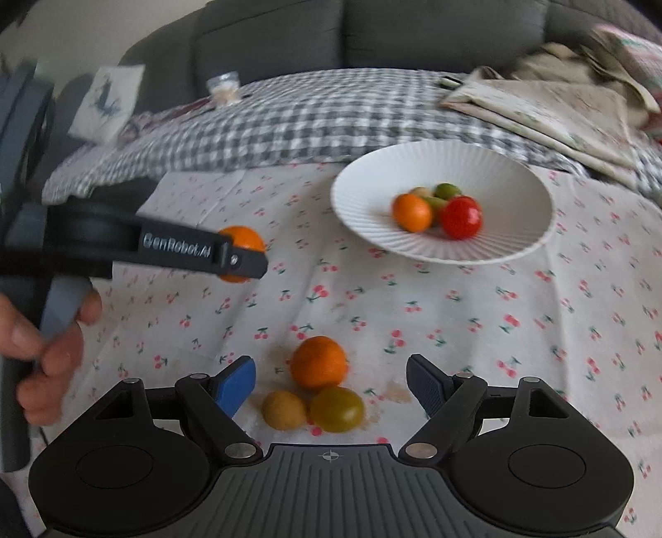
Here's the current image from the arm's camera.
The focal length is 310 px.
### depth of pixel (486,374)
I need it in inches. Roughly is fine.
7 in, roughly.

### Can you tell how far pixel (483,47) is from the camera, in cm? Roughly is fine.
Its depth is about 54 cm.

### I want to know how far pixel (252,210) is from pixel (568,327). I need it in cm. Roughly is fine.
Looks like 36 cm.

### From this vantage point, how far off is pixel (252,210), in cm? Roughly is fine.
37 cm, roughly.

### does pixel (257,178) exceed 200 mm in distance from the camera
yes

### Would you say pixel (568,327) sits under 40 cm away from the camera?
yes

